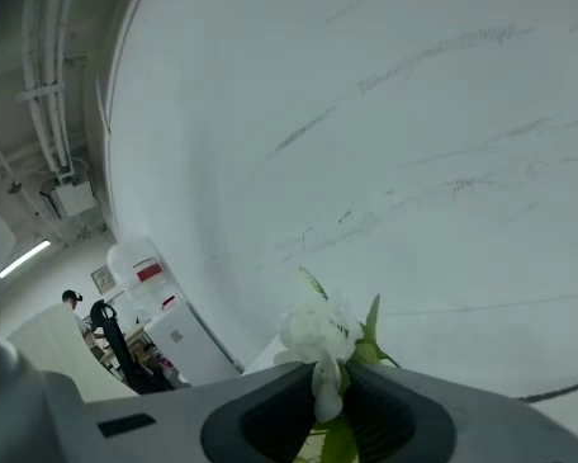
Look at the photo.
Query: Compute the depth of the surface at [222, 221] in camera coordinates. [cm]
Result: Around 48.9 cm.
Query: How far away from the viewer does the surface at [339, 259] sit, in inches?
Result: Estimated at 11.6 in.
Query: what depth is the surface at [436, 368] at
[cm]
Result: Close to 22.2 cm.
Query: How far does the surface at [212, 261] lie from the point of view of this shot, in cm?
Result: Its depth is about 62.5 cm.
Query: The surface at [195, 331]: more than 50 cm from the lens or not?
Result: yep
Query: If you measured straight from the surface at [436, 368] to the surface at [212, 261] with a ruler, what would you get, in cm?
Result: Just about 67.0 cm.
